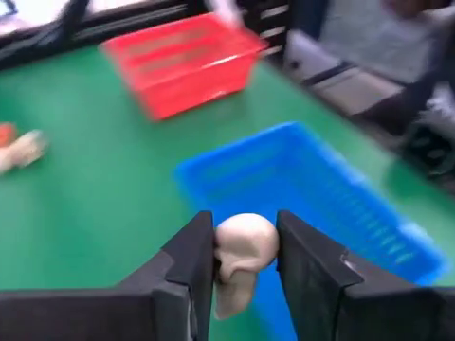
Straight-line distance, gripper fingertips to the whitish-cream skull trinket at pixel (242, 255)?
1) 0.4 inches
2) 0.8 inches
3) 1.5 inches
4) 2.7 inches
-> 2)
